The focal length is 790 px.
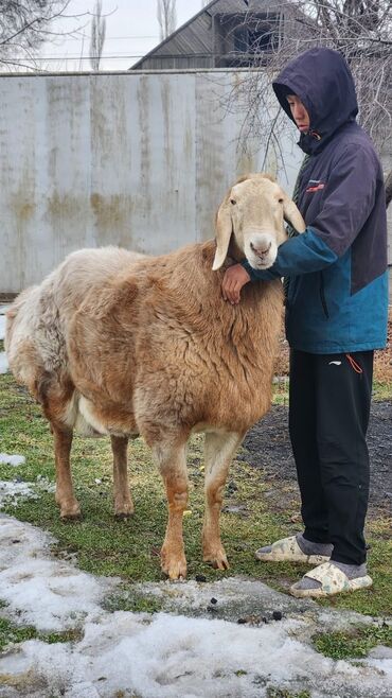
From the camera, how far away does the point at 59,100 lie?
16.1 meters

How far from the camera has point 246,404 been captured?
13.0ft

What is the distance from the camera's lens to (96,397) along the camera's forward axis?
176 inches

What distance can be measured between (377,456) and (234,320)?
9.51ft

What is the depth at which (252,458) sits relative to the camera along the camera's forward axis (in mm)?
6344

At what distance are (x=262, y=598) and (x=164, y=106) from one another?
13585 mm

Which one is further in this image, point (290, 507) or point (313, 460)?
point (290, 507)

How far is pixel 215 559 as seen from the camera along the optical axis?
4.19 metres

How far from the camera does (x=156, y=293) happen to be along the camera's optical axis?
13.5 ft

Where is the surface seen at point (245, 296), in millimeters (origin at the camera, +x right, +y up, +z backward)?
(245, 261, -3959)

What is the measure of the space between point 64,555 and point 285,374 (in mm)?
5549

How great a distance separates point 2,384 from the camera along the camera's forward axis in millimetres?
8969

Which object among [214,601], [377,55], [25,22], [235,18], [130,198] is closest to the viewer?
[214,601]

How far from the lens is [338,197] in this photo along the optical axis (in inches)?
142

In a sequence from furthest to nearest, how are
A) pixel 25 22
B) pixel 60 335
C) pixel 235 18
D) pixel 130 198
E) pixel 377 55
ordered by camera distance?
pixel 235 18 → pixel 130 198 → pixel 25 22 → pixel 377 55 → pixel 60 335

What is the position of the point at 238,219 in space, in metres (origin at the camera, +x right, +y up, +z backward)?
(0.20, 0.61, -3.73)

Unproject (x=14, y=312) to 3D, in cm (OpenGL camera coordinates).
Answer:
(-122, 25, -535)

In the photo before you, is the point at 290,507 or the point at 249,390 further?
the point at 290,507

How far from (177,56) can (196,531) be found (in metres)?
28.6

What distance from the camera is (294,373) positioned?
167 inches

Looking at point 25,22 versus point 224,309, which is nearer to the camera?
point 224,309

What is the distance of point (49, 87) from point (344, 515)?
1416 cm

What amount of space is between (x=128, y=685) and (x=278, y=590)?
1168 millimetres
